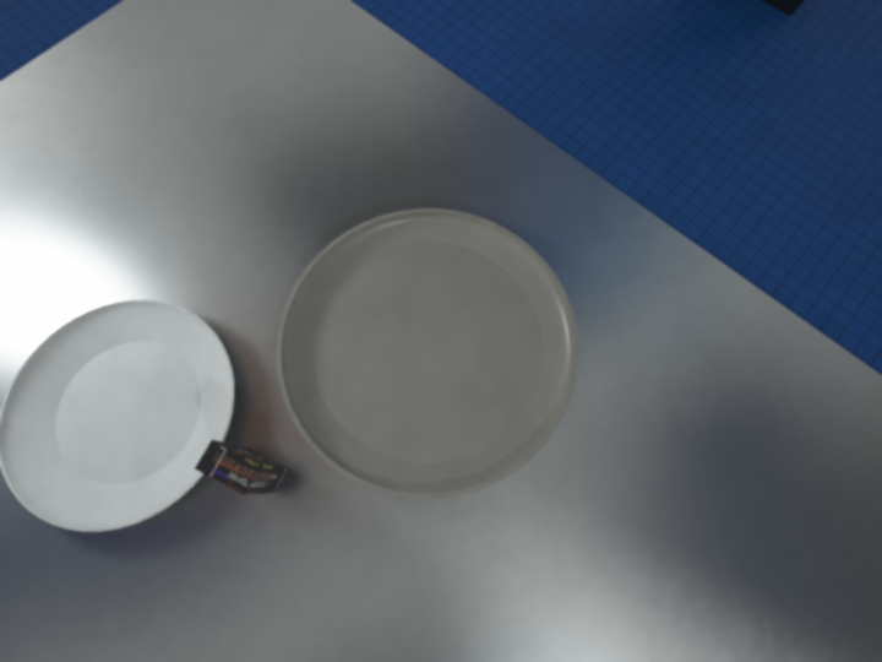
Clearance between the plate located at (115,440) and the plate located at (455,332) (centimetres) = 3.8 cm
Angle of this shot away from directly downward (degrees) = 18°
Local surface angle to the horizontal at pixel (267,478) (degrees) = 90°
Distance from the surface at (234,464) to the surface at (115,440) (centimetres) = 15.0 cm
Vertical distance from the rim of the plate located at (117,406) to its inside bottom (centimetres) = 1.6 cm
